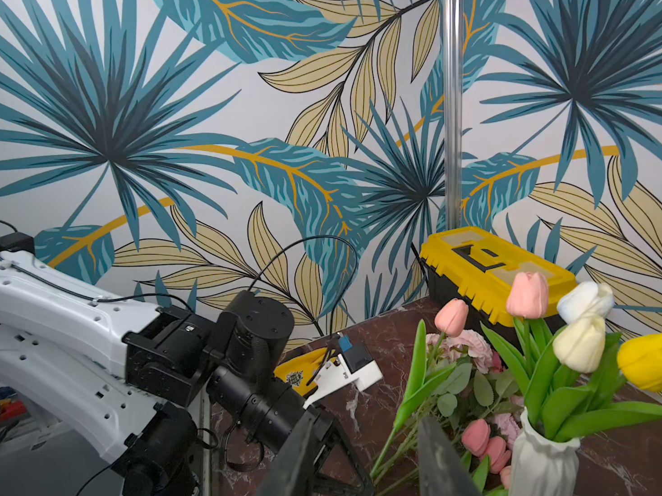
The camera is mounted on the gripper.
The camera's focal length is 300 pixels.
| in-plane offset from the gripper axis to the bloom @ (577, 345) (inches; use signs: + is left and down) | (-6.4, 2.9) |
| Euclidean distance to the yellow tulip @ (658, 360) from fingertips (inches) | 8.9 |
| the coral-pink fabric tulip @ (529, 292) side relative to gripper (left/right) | right |
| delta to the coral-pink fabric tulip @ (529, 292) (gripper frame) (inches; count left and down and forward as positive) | (-5.9, 2.5, 6.9) |
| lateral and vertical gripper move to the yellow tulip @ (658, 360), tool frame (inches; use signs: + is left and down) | (-7.7, 2.3) |
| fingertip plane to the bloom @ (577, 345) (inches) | 4.8 |
